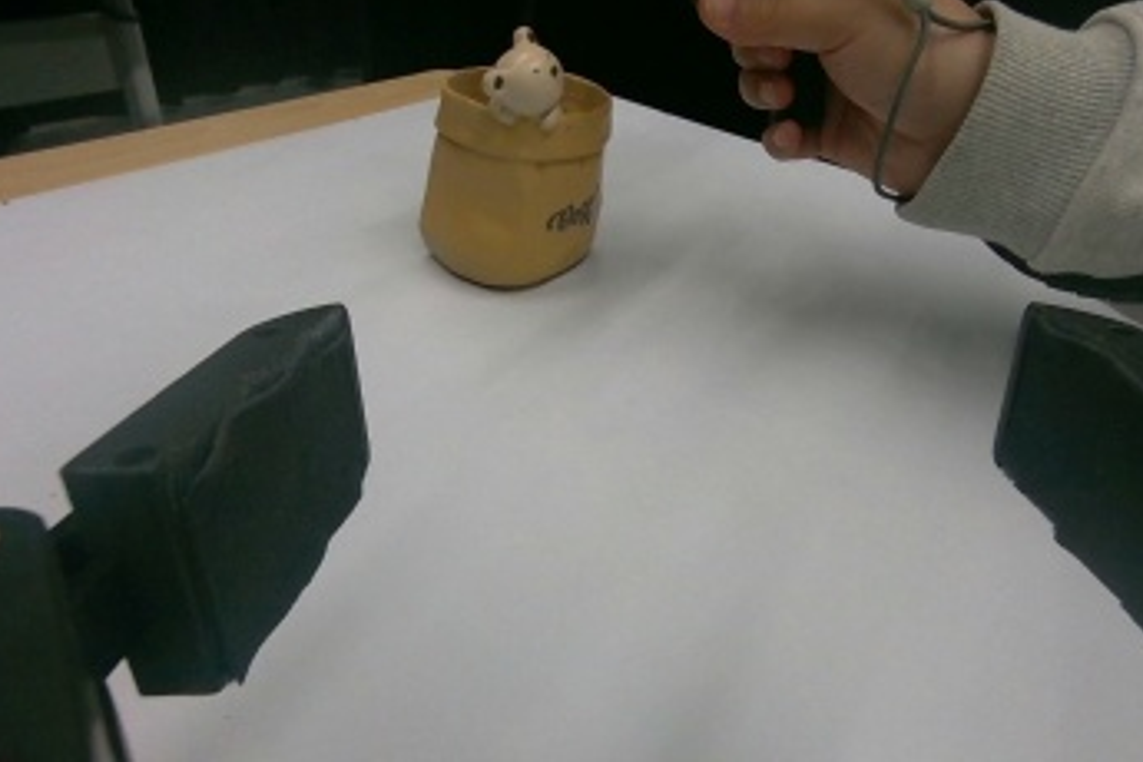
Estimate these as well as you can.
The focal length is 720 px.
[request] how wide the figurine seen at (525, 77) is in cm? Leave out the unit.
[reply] 2.8
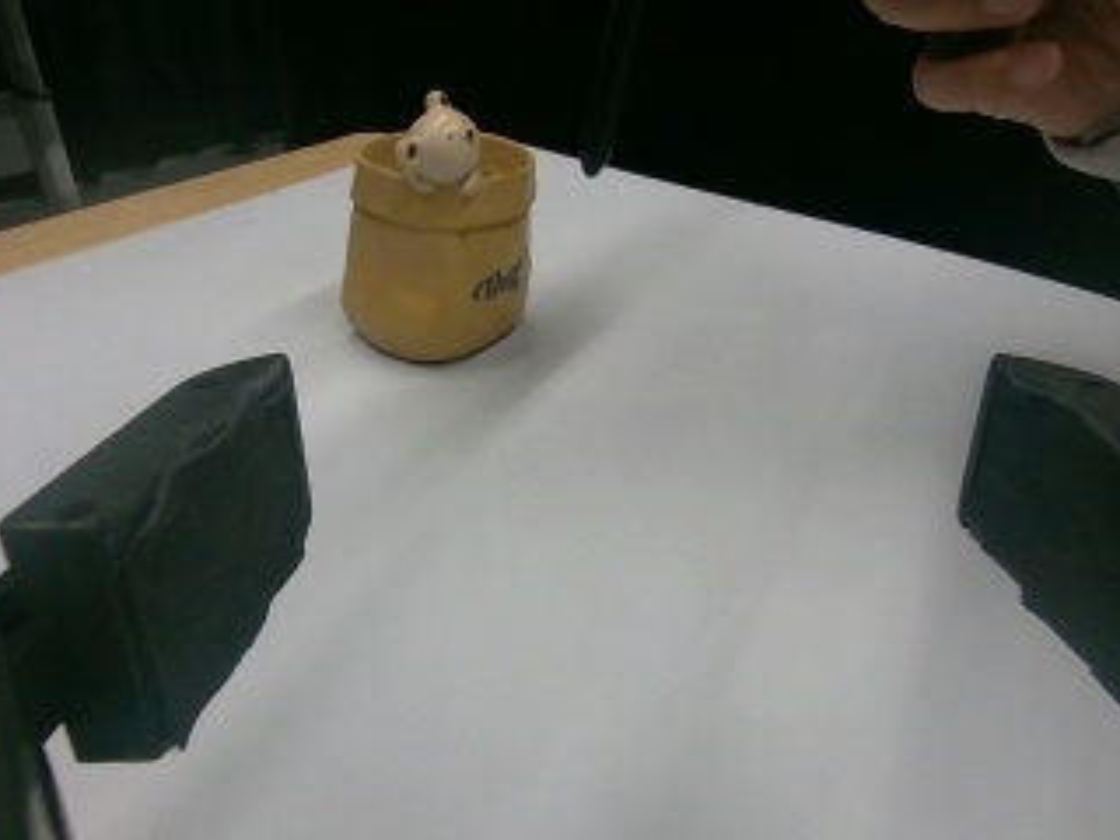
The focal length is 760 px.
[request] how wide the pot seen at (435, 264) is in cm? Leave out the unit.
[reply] 7.1
